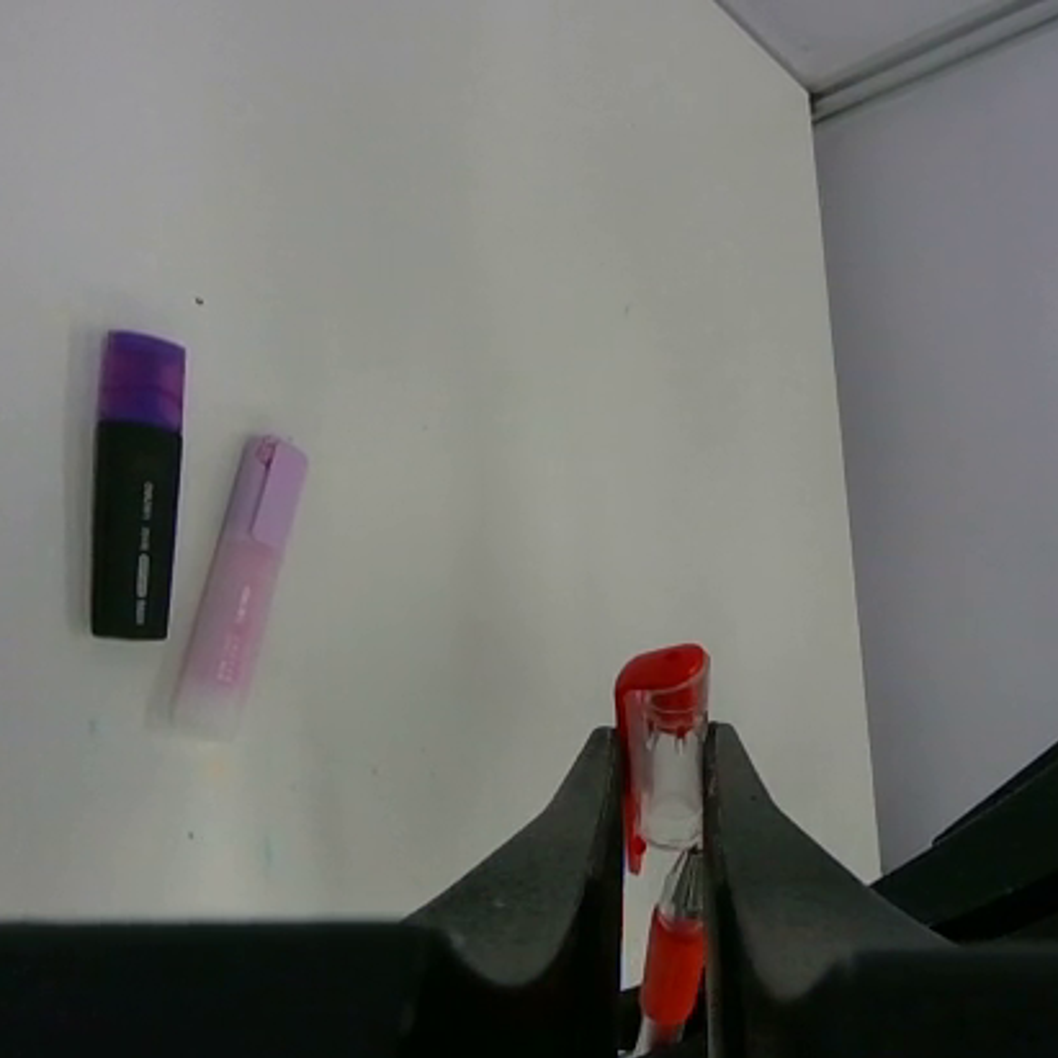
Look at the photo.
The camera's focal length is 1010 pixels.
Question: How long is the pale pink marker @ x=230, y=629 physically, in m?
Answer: 0.113 metres

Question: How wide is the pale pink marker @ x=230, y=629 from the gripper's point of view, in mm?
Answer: 22 millimetres

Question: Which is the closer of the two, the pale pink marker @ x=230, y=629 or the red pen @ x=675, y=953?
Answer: the red pen

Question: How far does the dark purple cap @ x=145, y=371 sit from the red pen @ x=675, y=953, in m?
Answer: 0.284 metres

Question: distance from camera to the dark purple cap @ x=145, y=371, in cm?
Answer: 34.2 centimetres

